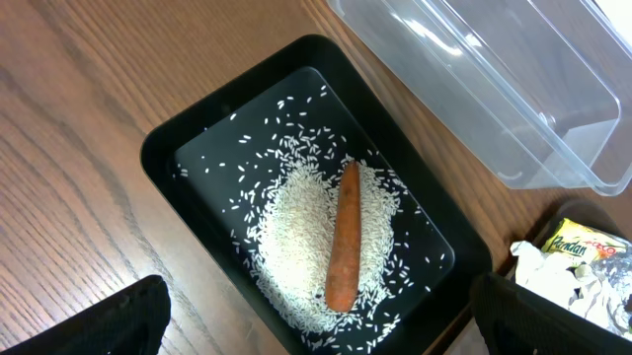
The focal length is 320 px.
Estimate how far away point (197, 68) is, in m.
0.287
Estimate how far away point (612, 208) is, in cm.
38.1
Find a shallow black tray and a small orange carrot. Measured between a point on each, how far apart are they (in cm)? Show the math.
Shallow black tray: pixel (163, 148), depth ≈ 25.7 cm
Small orange carrot: pixel (343, 237), depth ≈ 27.2 cm
Gap across the image ≈ 16.3 cm
Depth gap = 27.2 − 25.7 = 1.5 cm
Straight-line distance = √(gap across the image² + depth gap²) = √(16.3² + 1.5²) = 16.4 cm
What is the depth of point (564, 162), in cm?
25.5
